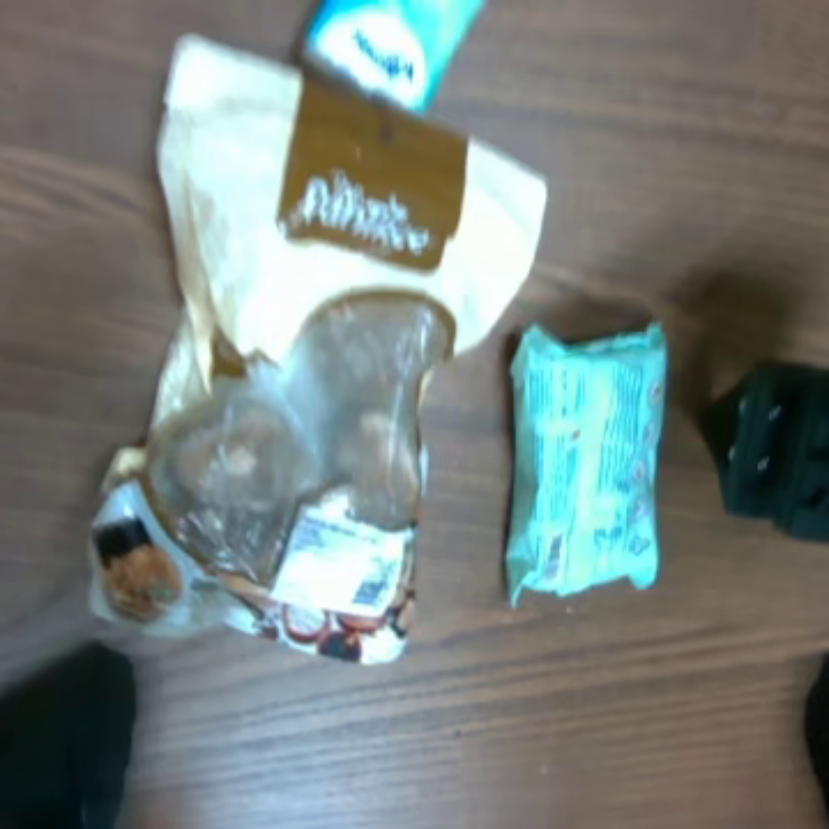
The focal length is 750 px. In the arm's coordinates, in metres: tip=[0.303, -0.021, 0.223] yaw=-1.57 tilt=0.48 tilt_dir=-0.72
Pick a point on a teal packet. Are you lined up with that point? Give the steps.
Teal packet: at (586, 388)
Spot straight below the gripper: (288, 450)
Gap right in the picture ≈ 0.125 m
Gap up in the picture ≈ 0.023 m
Picture right, in the arm's axes = (cos(yaw), sin(yaw)) = (cos(-1.57), sin(-1.57)) = (0.001, -1.000)
Picture up, in the arm's axes = (-sin(yaw), cos(yaw)) = (1.000, 0.001)
Move = gap right · picture right + gap up · picture up = 0.125 · (0.001, -1.000) + 0.023 · (1.000, 0.001) = (0.023, -0.125) m
Goal = tip + move = (0.303, -0.021) + (0.023, -0.125) = (0.326, -0.146) m
Length of the move = √(0.023² + (-0.125)²) = 0.127 m
Lined up (within 0.02 m)? 0.127 ≥ 0.02, so no
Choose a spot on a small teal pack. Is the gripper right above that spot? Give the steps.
Small teal pack: at (381, 42)
Spot straight below the gripper: (288, 450)
Gap right in the picture ≈ 0.035 m
Gap up in the picture ≈ 0.154 m
Picture right, in the arm's axes = (cos(yaw), sin(yaw)) = (cos(-1.57), sin(-1.57)) = (0.001, -1.000)
Picture up, in the arm's axes = (-sin(yaw), cos(yaw)) = (1.000, 0.001)
Move = gap right · picture right + gap up · picture up = 0.035 · (0.001, -1.000) + 0.154 · (1.000, 0.001) = (0.154, -0.035) m
Goal = tip + move = (0.303, -0.021) + (0.154, -0.035) = (0.457, -0.056) m
Length of the move = √(0.154² + (-0.035)²) = 0.158 m
Lined up (within 0.02 m)? 0.158 ≥ 0.02, so no
